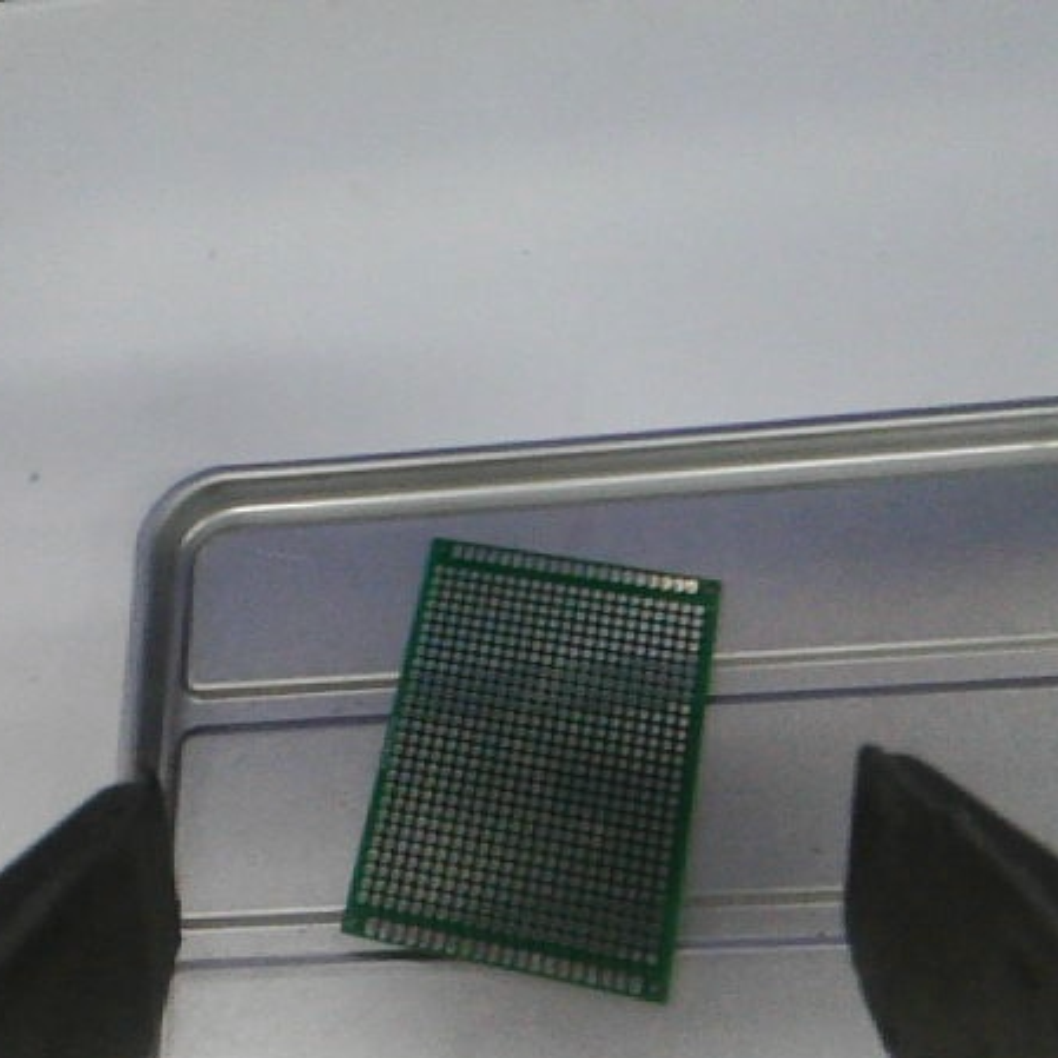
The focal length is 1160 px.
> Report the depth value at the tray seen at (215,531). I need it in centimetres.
25.2 centimetres
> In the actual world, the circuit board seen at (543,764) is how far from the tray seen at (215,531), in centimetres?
8.8 centimetres
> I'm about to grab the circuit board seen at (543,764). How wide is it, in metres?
0.061 metres
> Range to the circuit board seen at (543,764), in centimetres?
22.4 centimetres
